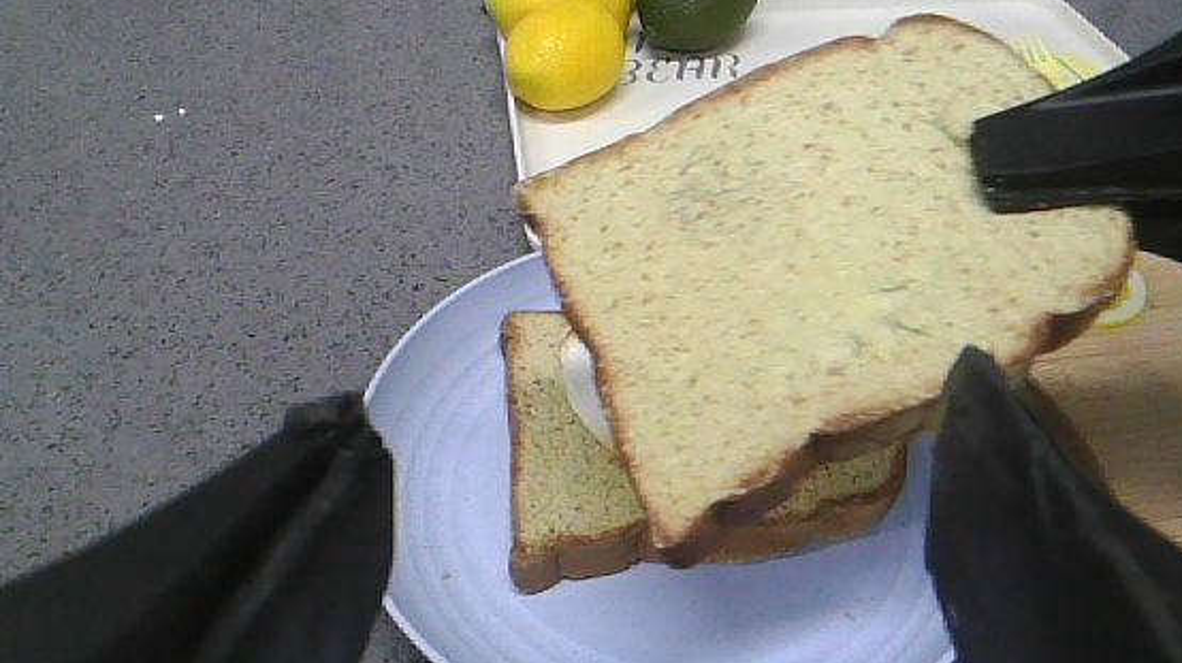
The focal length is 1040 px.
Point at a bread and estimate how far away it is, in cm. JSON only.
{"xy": [779, 263], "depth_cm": 26.6}
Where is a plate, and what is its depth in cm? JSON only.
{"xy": [713, 661], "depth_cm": 32.3}
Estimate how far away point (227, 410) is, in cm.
39.9
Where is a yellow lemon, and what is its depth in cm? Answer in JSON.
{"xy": [566, 50], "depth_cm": 54.9}
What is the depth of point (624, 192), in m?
0.289
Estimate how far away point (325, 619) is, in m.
0.093
